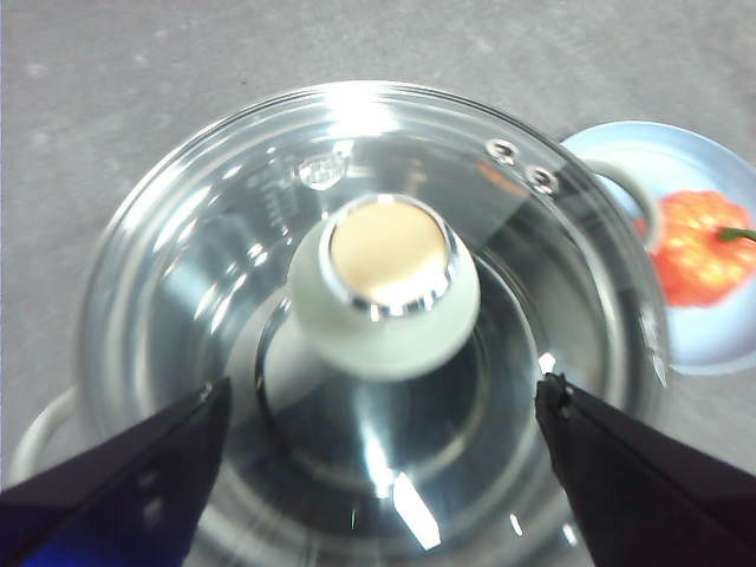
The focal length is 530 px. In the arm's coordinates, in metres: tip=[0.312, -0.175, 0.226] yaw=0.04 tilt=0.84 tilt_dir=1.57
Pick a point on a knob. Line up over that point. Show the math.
Knob: at (386, 284)
Spot straight below the gripper: (374, 485)
Offset right in the picture ≈ 0.001 m
Offset up in the picture ≈ 0.042 m
Picture right, in the arm's axes = (cos(yaw), sin(yaw)) = (cos(0.04), sin(0.04)) = (0.999, 0.040)
Picture up, in the arm's axes = (-sin(yaw), cos(yaw)) = (-0.040, 0.999)
Move = offset right · picture right + offset up · picture up = 0.001 · (0.999, 0.040) + 0.042 · (-0.040, 0.999) = (-0.001, 0.042) m
Goal = tip + move = (0.312, -0.175) + (-0.001, 0.042) = (0.311, -0.133) m
Length of the move = √((-0.001)² + 0.042²) = 0.042 m
Lined up before moving (within 0.02 m)? 0.042 ≥ 0.02, so no
